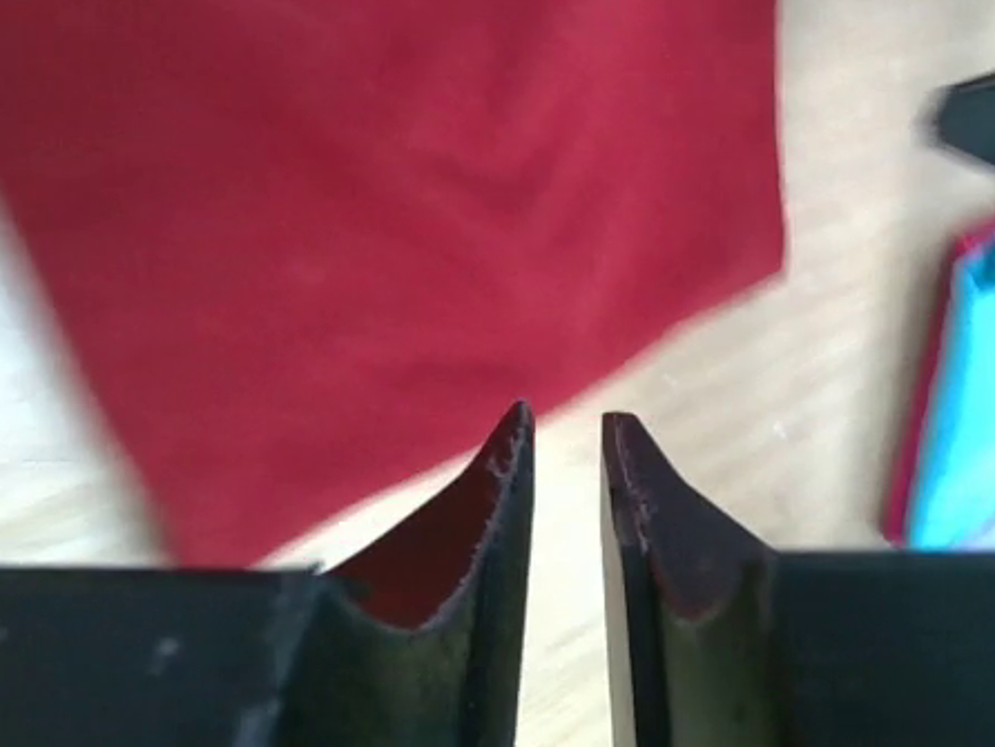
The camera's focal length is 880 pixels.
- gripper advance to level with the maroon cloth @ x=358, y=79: 9.9 cm.
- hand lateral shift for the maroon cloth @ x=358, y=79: 5.3 cm left.
